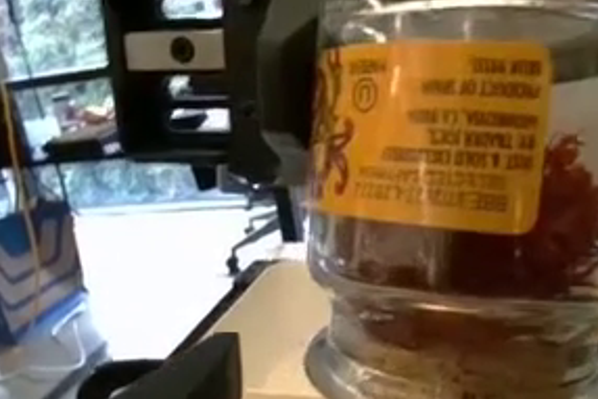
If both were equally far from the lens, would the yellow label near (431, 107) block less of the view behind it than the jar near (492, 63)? Yes.
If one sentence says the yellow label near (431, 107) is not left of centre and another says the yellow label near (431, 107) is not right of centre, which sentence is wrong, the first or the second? The second.
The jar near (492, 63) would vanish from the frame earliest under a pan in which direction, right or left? Left.
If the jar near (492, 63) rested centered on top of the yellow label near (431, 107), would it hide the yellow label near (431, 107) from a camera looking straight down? Yes.
